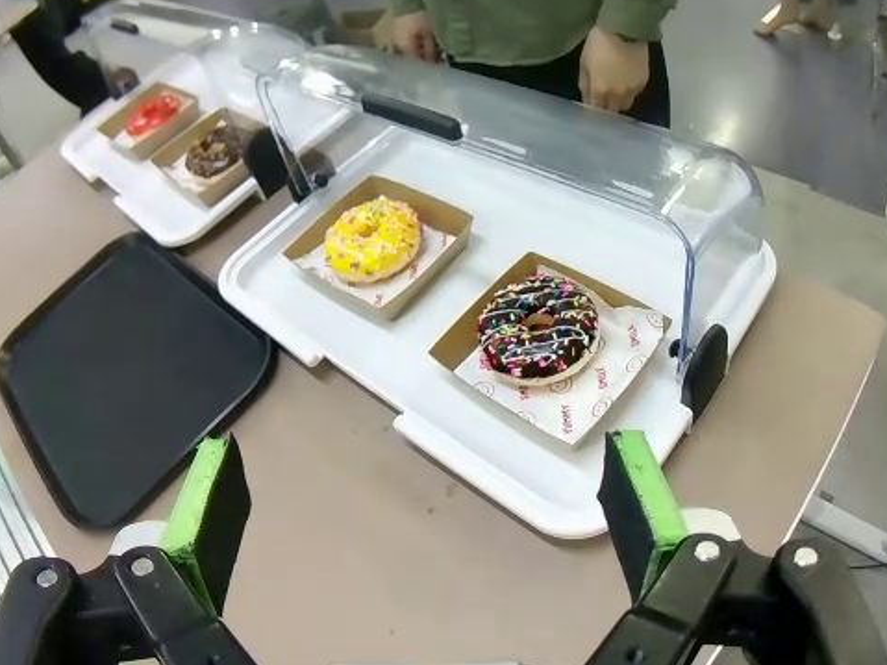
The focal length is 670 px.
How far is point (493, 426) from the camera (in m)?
0.489
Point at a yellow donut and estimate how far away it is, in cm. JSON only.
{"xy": [373, 241], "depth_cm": 60.6}
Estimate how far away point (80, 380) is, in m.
0.610
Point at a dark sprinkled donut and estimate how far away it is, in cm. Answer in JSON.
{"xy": [536, 330], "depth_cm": 50.1}
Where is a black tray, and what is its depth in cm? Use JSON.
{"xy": [134, 362], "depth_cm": 61.3}
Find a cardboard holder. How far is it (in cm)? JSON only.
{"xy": [441, 215], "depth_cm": 63.0}
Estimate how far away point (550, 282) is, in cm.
52.9
